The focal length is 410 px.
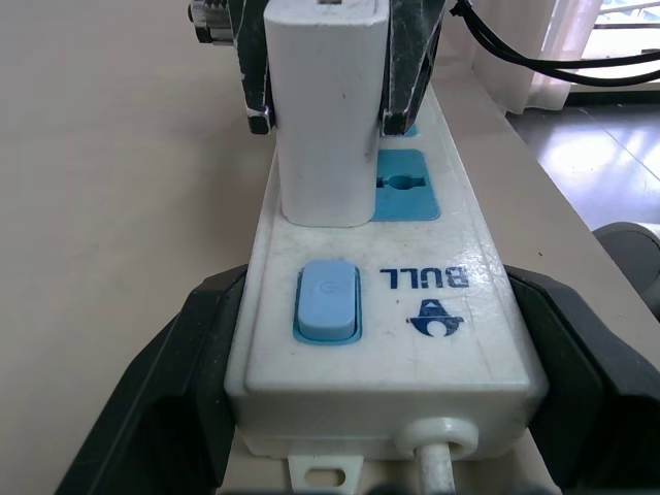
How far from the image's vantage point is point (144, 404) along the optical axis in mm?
60

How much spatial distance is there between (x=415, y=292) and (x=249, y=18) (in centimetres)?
6.3

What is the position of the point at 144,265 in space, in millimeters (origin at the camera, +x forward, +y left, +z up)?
(128, 59, -5)

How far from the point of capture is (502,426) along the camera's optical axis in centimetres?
7.6

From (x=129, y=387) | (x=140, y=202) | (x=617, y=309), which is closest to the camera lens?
(x=129, y=387)

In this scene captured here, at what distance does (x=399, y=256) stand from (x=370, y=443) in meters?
0.040

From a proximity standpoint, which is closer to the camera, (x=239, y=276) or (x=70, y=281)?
(x=239, y=276)

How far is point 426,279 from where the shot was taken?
3.38 inches

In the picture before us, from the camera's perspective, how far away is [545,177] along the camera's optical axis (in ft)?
0.532

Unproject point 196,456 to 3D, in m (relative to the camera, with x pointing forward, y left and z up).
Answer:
(0.067, 0.022, -0.035)

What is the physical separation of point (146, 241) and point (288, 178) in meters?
0.070

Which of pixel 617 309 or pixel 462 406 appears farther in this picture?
pixel 617 309

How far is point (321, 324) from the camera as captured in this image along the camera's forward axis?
0.075 metres

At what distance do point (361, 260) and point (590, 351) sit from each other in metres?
0.045

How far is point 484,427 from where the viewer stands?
0.252ft

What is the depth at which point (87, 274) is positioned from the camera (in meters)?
0.125

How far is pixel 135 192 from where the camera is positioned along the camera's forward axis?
0.154 metres

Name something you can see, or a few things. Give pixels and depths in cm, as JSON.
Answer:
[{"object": "pale blue switch", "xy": [328, 301], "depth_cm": 7.8}, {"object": "blue panel", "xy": [404, 186], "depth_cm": 11.5}, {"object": "white charger", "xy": [328, 114], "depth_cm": 7.4}]
